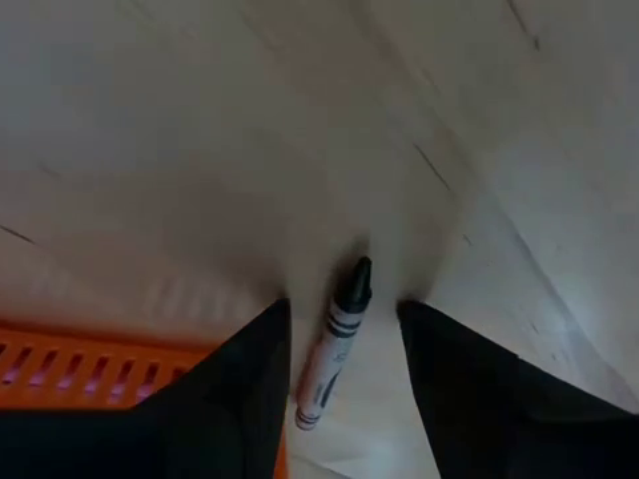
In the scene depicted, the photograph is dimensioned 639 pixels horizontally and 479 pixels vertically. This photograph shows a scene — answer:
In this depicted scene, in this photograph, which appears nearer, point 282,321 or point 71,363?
point 282,321

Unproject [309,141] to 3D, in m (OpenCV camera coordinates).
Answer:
(-0.002, -0.015, 0.068)

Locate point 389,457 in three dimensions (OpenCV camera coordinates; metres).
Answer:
(0.030, 0.094, 0.187)

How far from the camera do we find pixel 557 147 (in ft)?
0.21

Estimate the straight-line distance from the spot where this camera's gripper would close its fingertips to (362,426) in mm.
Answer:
73

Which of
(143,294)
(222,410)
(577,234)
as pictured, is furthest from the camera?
(143,294)

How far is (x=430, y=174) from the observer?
0.233 ft

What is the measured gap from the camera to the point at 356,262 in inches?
3.52

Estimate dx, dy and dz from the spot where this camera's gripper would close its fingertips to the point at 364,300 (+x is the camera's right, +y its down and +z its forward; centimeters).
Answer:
(0.1, -0.6, -1.4)

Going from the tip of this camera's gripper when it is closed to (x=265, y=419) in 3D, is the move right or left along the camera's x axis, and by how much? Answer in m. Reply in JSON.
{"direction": "left", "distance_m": 0.017}

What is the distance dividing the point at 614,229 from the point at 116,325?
118mm

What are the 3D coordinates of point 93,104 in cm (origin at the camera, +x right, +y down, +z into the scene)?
(-3.5, -2.1, 6.5)

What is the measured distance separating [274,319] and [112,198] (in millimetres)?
40

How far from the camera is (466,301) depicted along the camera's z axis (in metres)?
0.10

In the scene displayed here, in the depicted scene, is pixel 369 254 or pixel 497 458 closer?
pixel 497 458

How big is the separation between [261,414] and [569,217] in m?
0.06

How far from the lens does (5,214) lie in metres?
0.09

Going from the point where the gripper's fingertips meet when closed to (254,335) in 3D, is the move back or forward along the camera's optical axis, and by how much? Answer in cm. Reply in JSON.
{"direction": "back", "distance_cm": 2.9}

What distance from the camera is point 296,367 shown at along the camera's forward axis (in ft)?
0.41

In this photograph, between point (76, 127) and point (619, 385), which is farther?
point (619, 385)

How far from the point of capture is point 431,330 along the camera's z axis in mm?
88

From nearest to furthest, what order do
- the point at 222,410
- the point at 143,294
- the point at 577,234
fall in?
the point at 222,410
the point at 577,234
the point at 143,294

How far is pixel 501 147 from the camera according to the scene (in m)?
0.07

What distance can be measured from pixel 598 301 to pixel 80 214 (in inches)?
4.31

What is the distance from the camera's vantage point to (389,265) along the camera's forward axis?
8.9 centimetres

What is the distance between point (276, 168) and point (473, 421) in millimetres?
53

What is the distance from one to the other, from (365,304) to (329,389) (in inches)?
1.63
